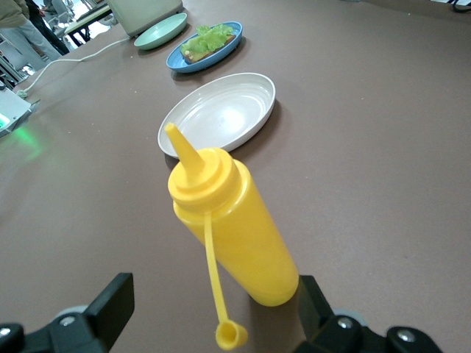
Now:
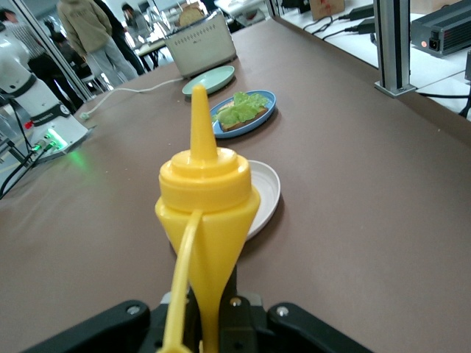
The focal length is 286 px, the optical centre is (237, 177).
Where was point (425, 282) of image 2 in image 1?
[434, 120]
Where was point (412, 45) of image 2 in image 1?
out of view
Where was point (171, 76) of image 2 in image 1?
[115, 39]
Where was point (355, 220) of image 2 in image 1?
[354, 97]
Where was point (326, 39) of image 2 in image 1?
out of view
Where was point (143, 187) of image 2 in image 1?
[119, 133]
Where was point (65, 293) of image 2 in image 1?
[59, 241]
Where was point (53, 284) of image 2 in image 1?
[41, 238]
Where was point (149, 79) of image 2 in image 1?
[89, 48]
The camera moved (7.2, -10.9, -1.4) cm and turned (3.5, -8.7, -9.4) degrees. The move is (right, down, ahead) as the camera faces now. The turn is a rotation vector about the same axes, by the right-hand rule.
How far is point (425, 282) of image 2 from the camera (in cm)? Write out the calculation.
In image 1: (434, 120)
Lens distortion: small
Without the rotation = (434, 120) rotated by (-3.5, 8.7, 9.4) degrees = (511, 172)
Parallax in y = 172 - 282 = -110 px
Pixels from centre = 172 - 177 = -5 px
Depth = (focal length · move down - pixels from centre · move ahead) / parallax = (286 · (-10.9) - (-5) · (-1.4)) / (-110) = (-3117.4 - 7) / (-110) = -3124.4 / (-110) = 28.4 cm
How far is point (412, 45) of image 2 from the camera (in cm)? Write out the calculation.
In image 1: out of view, so can't triangulate
Estimated depth ≈ 68.6 cm
